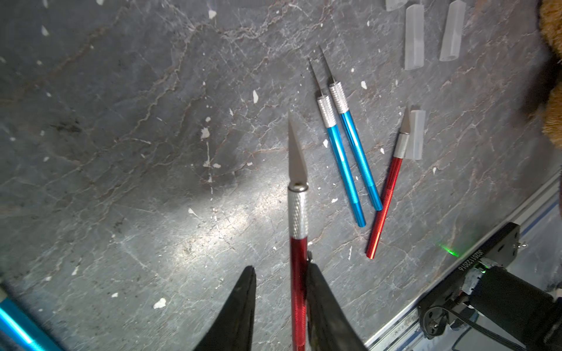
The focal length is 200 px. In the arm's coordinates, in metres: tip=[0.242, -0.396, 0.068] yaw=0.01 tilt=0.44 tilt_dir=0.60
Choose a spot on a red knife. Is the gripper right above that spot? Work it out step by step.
Red knife: at (297, 288)
Going straight down, the gripper lands at: (280, 279)
Error right in the picture ≈ 0.002 m
Error up in the picture ≈ 0.006 m (as if seen from straight overhead; perspective puts the point's pixel below the landing spot)
Picture right, in the arm's axes = (cos(yaw), sin(yaw)) = (cos(0.01), sin(0.01)) = (1.000, 0.010)
Picture up, in the arm's axes = (-sin(yaw), cos(yaw)) = (-0.010, 1.000)
Move = error right * picture right + error up * picture up = 0.002 * (1.000, 0.010) + 0.006 * (-0.010, 1.000) = (0.002, 0.006) m
Target = tip + move = (0.242, -0.396) + (0.002, 0.006) = (0.244, -0.390) m
Distance to move = sqrt(0.002^2 + 0.006^2) = 0.006 m
Lined up (within 0.02 m)? 0.006 < 0.02, so yes
